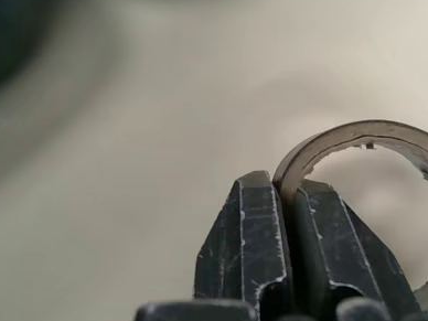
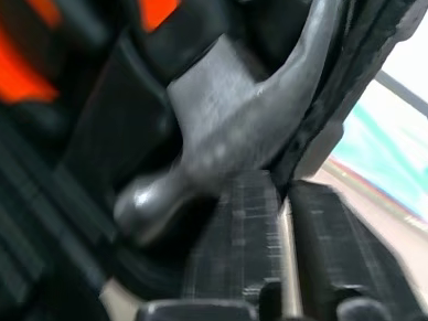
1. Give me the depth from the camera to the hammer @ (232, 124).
12.7 centimetres
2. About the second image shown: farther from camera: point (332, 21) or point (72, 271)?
Point (72, 271)
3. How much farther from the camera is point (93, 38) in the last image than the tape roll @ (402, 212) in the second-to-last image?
4.8 centimetres
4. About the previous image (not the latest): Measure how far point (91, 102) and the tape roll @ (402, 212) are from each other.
9.0 centimetres
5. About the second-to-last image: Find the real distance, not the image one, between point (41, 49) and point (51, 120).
2.3 centimetres
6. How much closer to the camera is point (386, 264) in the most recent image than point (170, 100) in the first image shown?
5.2 centimetres
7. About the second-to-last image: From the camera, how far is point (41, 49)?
13.2 centimetres
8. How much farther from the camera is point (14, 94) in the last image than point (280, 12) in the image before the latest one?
3.1 centimetres
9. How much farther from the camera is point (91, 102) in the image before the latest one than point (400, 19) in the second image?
2.5 centimetres
